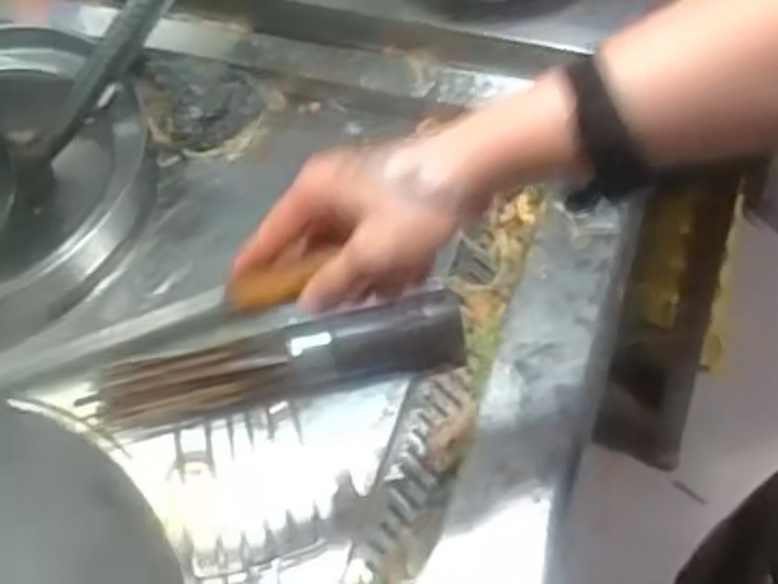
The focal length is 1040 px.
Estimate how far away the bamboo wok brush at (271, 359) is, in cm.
77.6
